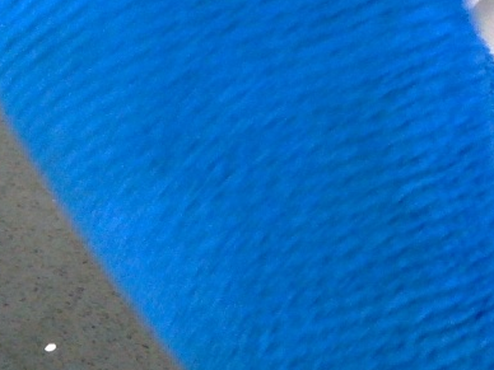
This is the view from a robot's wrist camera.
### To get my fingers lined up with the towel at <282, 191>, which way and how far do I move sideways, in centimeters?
1.2 left

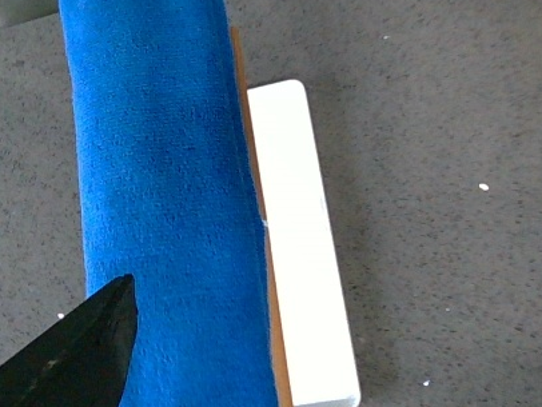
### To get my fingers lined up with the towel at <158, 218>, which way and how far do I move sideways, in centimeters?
7.2 left

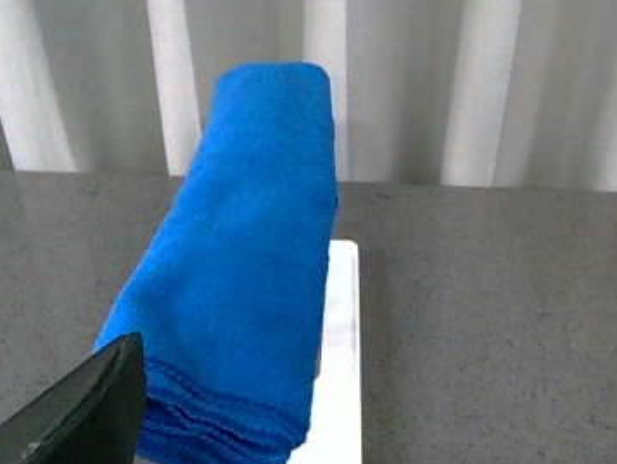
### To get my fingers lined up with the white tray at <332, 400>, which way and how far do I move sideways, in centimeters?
2.5 left

